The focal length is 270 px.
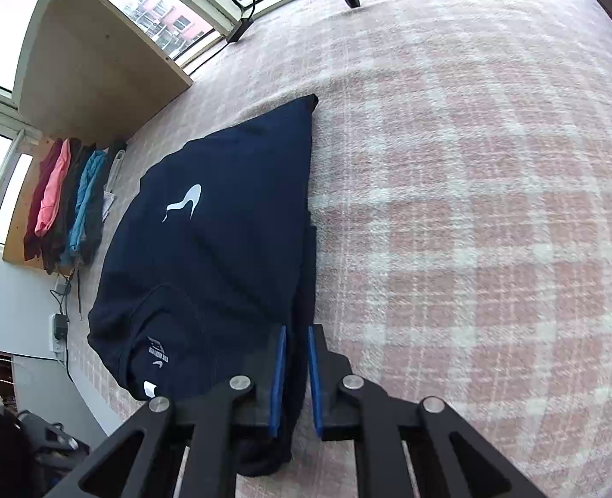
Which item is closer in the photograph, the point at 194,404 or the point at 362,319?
the point at 194,404

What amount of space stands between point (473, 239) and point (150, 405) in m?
0.17

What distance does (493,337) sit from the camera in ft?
0.37

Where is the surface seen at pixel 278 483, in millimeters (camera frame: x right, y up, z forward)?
(-18, -166, 134)

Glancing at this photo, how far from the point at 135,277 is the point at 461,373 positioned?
0.28 m

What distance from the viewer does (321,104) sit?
21.8 centimetres

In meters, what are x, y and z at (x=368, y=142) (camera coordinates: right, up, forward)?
(0.048, 0.080, 0.185)

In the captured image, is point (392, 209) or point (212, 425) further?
point (392, 209)

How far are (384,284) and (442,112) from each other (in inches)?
5.37

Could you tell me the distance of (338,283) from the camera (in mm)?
167

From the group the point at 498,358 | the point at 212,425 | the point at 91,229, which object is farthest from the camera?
the point at 91,229

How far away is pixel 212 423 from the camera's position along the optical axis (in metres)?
0.06

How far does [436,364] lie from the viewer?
0.12m

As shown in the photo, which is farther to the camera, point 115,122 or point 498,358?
point 115,122

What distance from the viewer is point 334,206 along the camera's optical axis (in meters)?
0.18

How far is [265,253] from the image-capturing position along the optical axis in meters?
0.17

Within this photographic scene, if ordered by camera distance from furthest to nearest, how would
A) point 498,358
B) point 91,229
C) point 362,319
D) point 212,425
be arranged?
1. point 91,229
2. point 362,319
3. point 498,358
4. point 212,425

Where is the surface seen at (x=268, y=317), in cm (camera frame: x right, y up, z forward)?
(-2.3, -4.2, 16.0)

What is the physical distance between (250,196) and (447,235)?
13.3 cm

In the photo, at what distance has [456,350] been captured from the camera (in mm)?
121

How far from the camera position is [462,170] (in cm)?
14.5

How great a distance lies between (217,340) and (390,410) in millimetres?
139

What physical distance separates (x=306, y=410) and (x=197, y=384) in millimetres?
86
